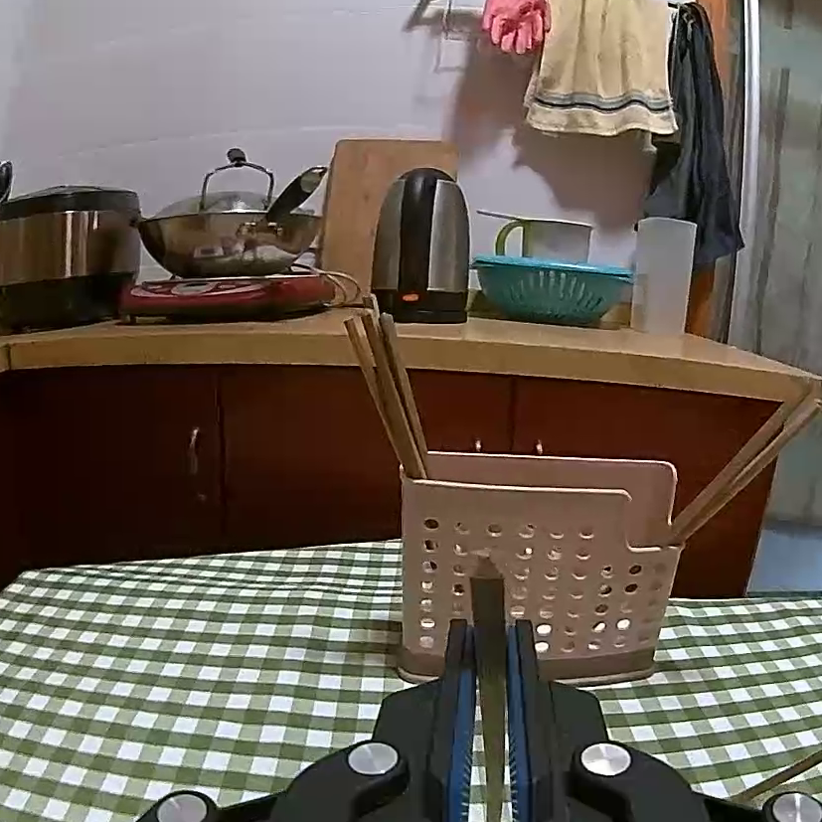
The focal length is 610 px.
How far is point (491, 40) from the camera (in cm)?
93.1
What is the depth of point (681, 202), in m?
1.091
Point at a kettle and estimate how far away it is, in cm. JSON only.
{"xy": [422, 231], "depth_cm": 79.5}
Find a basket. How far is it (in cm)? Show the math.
Position in the image: (561, 527)
Opposite edges: (402, 564), (674, 569)
Size in the image = √((674 - 402)² + (569 - 564)²) = 272 px
True size ≈ 17.8 cm
Distance = focal length · true size / size in the image = 610 · 17.8 / 272 = 39.9 cm
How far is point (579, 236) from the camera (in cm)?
102.6
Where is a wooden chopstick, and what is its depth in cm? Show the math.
Position in the image: (395, 428)
Opposite edges: (349, 318), (415, 478)
Size in the image = √((415 - 349)² + (478 - 318)²) = 173 px
True size ≈ 9.9 cm
Distance = focal length · true size / size in the image = 610 · 9.9 / 173 = 34.9 cm
